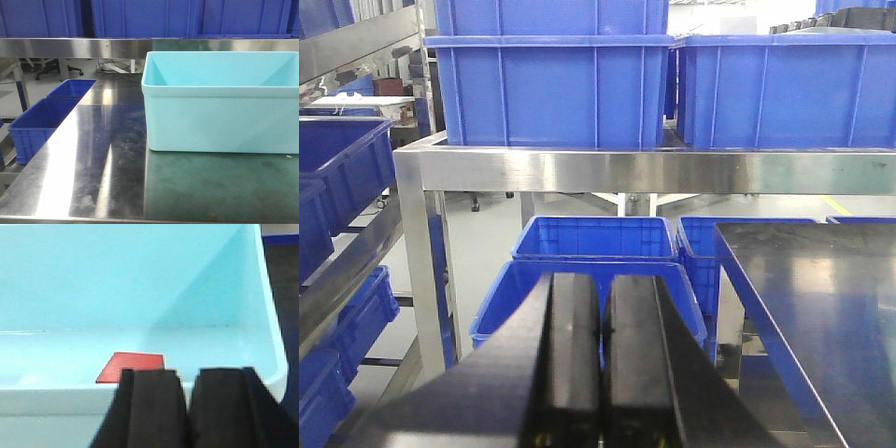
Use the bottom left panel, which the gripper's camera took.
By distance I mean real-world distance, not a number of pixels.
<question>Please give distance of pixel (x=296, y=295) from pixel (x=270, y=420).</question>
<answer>Roughly 0.414 m</answer>
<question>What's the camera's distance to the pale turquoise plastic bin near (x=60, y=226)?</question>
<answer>Roughly 0.424 m</answer>
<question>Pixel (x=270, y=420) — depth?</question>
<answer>Roughly 0.096 m</answer>
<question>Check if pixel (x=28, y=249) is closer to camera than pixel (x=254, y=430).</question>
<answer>No</answer>
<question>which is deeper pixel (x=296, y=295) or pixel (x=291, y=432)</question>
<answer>Pixel (x=296, y=295)</answer>
